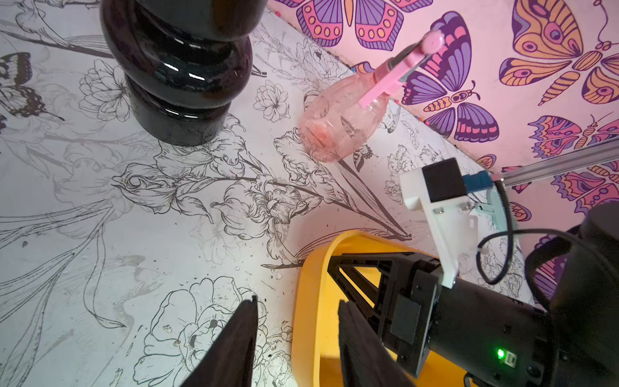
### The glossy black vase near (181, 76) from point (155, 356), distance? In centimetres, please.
20.2 centimetres

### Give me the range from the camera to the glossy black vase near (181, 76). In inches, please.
5.9 inches

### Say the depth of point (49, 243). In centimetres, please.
16.3 centimetres

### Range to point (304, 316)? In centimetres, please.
20.7 centimetres

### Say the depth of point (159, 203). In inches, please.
8.1 inches

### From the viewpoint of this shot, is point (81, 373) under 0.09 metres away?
No

